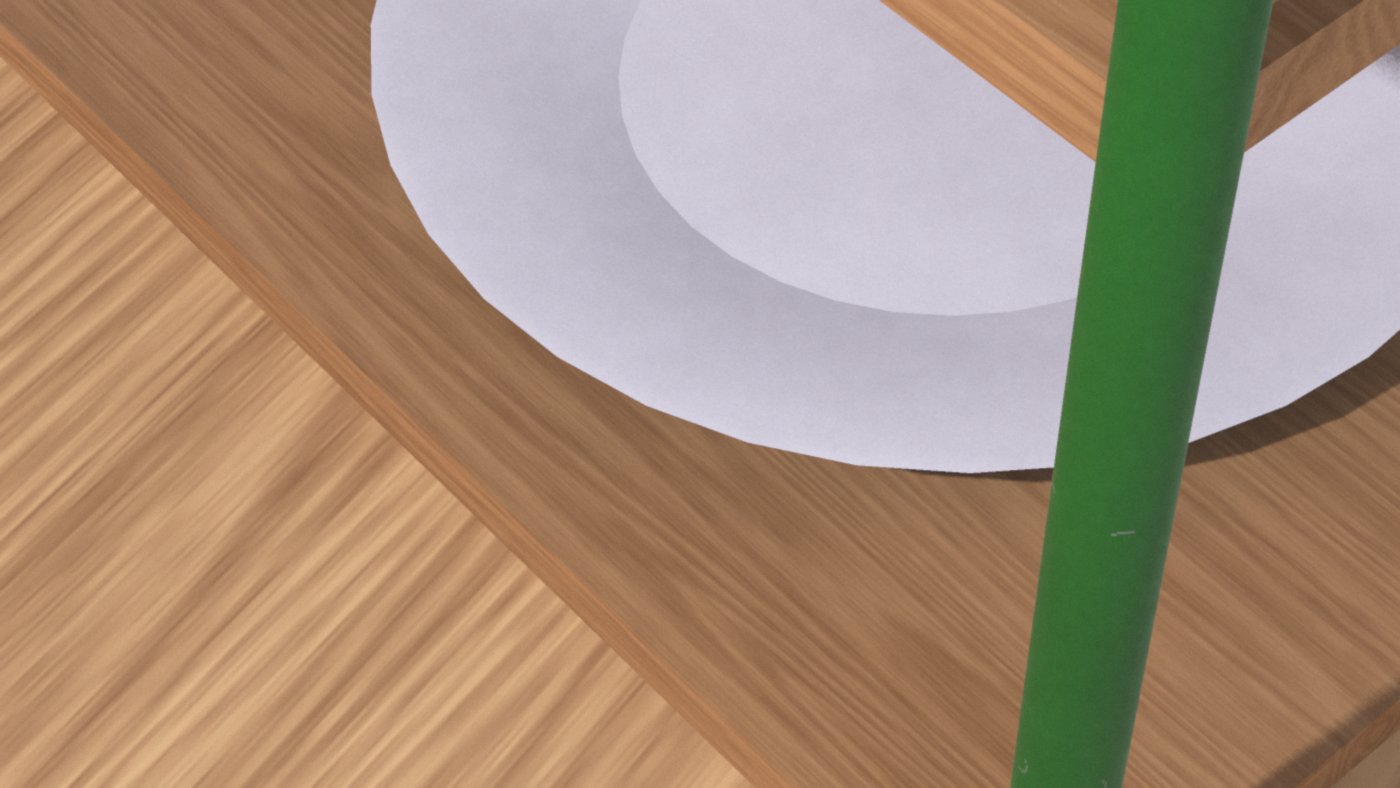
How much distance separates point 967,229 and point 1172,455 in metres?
0.186

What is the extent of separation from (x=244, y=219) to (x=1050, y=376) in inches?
5.34

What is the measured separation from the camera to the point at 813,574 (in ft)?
1.426

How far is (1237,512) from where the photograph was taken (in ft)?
1.448

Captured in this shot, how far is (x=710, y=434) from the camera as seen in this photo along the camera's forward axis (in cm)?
45.2

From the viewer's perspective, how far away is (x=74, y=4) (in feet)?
1.689

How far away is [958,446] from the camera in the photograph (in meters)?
0.430

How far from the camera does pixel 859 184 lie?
480mm

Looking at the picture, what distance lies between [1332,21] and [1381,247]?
192 millimetres

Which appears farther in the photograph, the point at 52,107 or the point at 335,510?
the point at 52,107

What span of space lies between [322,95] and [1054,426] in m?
0.145

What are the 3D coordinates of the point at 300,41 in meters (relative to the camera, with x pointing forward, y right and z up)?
(0.508, -0.069, 0.061)

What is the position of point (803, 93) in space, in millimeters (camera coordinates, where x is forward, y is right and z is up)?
(493, 17, 51)

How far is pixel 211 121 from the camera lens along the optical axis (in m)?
0.496

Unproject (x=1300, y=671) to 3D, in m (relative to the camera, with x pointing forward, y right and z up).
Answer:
(0.423, 0.086, -0.040)

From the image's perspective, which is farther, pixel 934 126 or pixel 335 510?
pixel 934 126

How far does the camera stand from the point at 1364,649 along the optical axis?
0.425 meters

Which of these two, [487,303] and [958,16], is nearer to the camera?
[958,16]

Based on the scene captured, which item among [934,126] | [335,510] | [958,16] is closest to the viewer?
[958,16]

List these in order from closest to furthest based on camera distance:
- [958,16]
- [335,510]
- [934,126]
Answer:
[958,16], [335,510], [934,126]

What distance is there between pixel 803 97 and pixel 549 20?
0.045 meters

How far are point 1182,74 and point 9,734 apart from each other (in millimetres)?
243

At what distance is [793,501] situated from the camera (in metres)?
0.443
